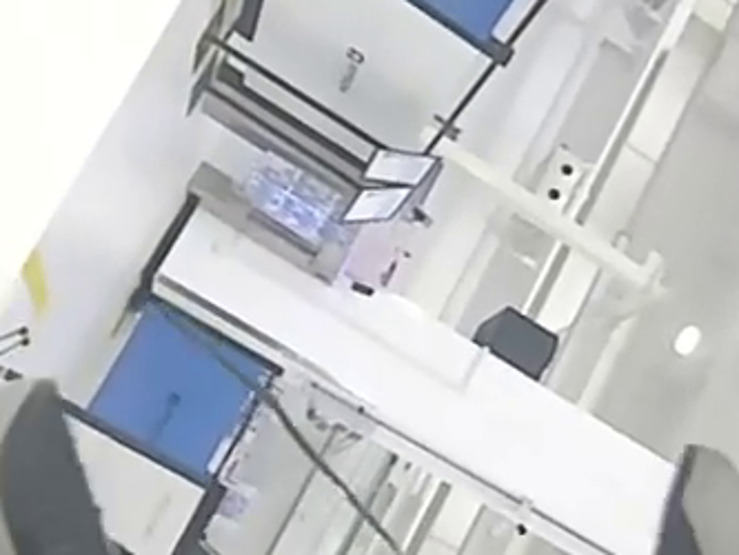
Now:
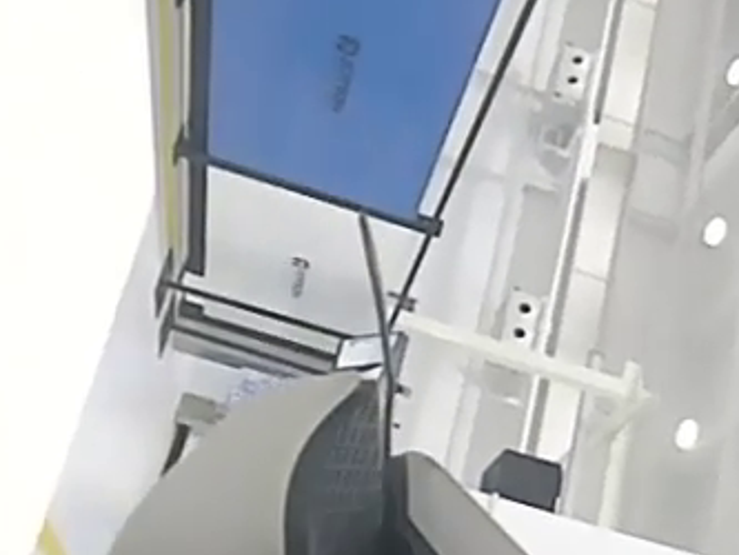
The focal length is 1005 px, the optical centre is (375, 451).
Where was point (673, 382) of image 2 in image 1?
[690, 285]
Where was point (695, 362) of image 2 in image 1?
[718, 271]
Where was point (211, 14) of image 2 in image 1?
out of view
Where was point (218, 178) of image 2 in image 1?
out of view
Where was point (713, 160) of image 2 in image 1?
out of view
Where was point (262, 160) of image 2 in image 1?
out of view
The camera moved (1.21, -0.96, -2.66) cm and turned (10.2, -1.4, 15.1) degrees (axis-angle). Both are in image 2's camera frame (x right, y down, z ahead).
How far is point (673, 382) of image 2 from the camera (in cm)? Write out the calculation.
In image 1: (690, 285)
Lens distortion: small
Corrected for the turn = (690, 285) rotated by (-10.2, 1.4, -15.1) degrees = (680, 385)
Parallax in x = 680 − 673 = 7 px, too small to triangulate
Depth by eye ≈ 576.0 cm
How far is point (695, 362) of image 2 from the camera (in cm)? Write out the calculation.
In image 1: (718, 271)
Lens distortion: small
Corrected for the turn = (718, 271) rotated by (-10.2, 1.4, -15.1) degrees = (702, 364)
Parallax in x = 702 − 695 = 7 px, too small to triangulate
Depth by eye ≈ 569.8 cm
